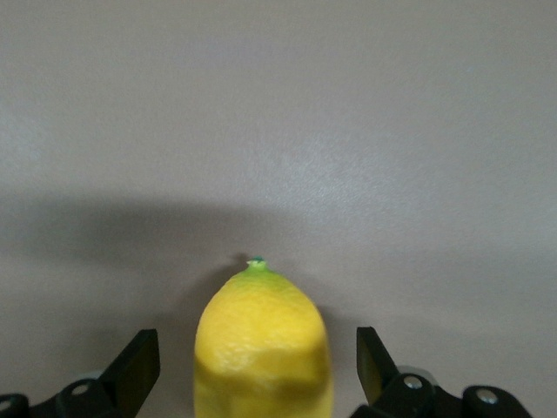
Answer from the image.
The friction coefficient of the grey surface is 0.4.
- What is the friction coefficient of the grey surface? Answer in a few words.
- It is 0.4
- Please tell me the depth of point (93, 381) as seen from the camera. Answer in cm. Return JSON.
- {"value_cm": 10.7}
- Which would the camera see as farther away: point (459, 72) or the lemon near (263, 344)? Return JSON.
- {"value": "point (459, 72)"}
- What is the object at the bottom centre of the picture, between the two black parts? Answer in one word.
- Lemon
- what depth is point (265, 214) at
Answer in cm. Return JSON.
- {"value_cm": 17.0}
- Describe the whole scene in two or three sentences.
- A yellow lemon with a greenish tip sits at the bottom centre of the view, between the two black fingers of a gripper. The surface behind it is plain and grey, with soft shadows falling across it. Nothing else is in view.
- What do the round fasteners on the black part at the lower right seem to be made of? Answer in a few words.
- Silvery metal
